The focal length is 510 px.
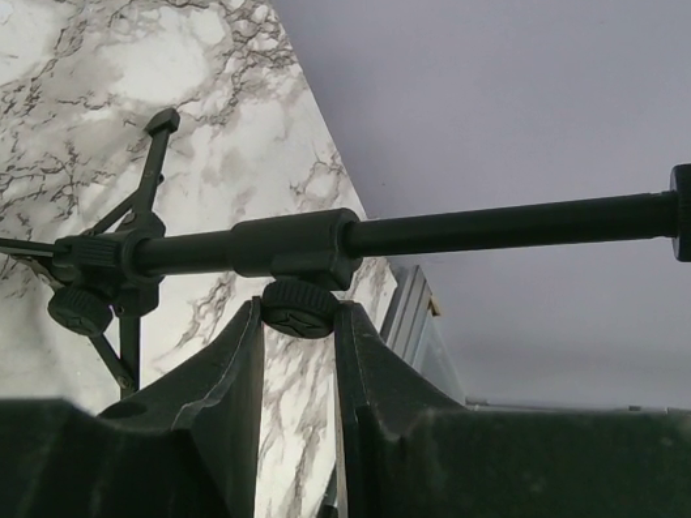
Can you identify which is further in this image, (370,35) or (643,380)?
(643,380)

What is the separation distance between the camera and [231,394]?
89 millimetres

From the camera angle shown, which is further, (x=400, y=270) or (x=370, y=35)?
(x=400, y=270)

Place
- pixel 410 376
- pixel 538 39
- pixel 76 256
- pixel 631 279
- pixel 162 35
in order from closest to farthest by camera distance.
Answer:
pixel 410 376, pixel 76 256, pixel 162 35, pixel 538 39, pixel 631 279

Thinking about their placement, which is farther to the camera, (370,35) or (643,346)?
(643,346)

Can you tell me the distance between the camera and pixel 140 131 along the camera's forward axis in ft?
0.904

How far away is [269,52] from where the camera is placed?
38.8 centimetres

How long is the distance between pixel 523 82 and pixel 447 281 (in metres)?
0.267

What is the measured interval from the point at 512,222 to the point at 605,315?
1.742 ft

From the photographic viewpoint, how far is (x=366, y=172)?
1.763 ft

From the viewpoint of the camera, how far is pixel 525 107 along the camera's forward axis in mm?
441

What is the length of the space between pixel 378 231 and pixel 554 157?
15.14 inches

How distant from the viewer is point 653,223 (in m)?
0.111

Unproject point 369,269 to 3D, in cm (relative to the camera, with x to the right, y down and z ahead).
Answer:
(2.3, 1.0, 52.2)

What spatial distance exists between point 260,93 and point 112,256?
9.40 inches

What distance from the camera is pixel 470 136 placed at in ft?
1.559

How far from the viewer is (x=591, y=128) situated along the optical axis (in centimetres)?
43.8

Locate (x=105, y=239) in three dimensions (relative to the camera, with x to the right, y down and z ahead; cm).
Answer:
(-8.3, -0.7, 17.4)

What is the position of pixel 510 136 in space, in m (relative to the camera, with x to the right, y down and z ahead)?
(0.148, -0.111, 0.464)

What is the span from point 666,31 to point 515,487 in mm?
444

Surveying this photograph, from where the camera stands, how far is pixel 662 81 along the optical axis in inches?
15.56

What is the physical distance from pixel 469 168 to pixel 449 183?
0.086 feet

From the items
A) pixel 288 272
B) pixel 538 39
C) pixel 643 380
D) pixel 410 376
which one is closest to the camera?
pixel 410 376
